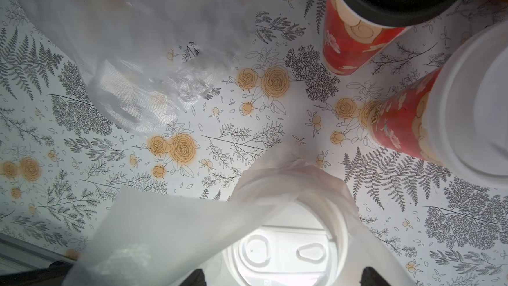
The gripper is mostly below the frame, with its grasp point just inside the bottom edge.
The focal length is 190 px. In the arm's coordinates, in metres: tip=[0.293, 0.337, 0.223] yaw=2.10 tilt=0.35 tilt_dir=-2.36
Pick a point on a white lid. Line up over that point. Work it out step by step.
White lid: at (502, 100)
Spot straight below the gripper: (287, 243)
Gap right in the image ≈ 0.111 m
Gap up in the image ≈ 0.083 m
Image right, in the arm's axes = (cos(yaw), sin(yaw)) = (cos(2.10), sin(2.10)) = (-0.505, 0.863)
Image up, in the arm's axes = (-sin(yaw), cos(yaw)) = (-0.863, -0.505)
Move = gap right * image right + gap up * image up = 0.111 * (-0.505, 0.863) + 0.083 * (-0.863, -0.505) = (-0.128, 0.054) m
Target = tip + move = (0.293, 0.337) + (-0.128, 0.054) = (0.165, 0.391) m
Length of the move = sqrt((-0.128)^2 + 0.054^2) = 0.139 m
Lined up already (within 0.02 m)? 0.139 >= 0.02, so no
